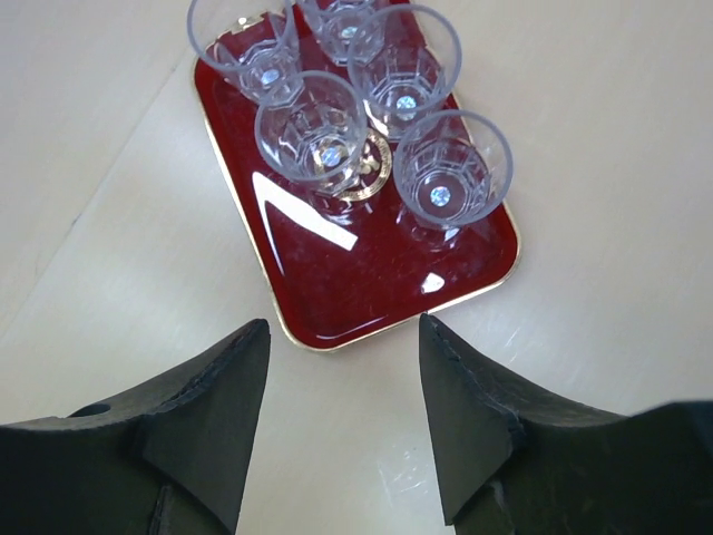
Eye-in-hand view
What's the camera depth reading for the point at column 511, row 304?
~0.30 m
the camera and the point at column 695, row 58 less than 0.7 m apart? Reply YES or NO.
YES
What depth would a depth sensor at the camera report for the point at column 223, row 498?
~0.10 m
the depth at the point at column 341, row 443?
~0.30 m
Estimate depth: the point at column 212, row 171.
~0.33 m
Distance of the point at column 427, row 460 relative to the point at column 511, row 304?
~0.12 m
